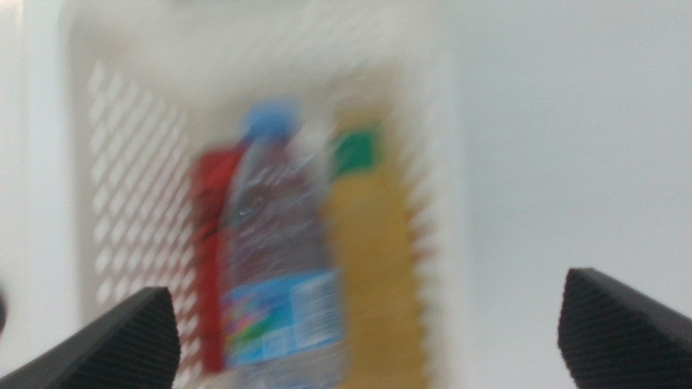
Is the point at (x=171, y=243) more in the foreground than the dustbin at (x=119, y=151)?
no
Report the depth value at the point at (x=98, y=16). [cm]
24.8 cm
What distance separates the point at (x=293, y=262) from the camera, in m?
0.273 m
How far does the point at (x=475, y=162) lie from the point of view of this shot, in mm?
376 mm
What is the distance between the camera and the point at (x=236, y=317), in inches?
10.8 in
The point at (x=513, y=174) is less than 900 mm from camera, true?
yes
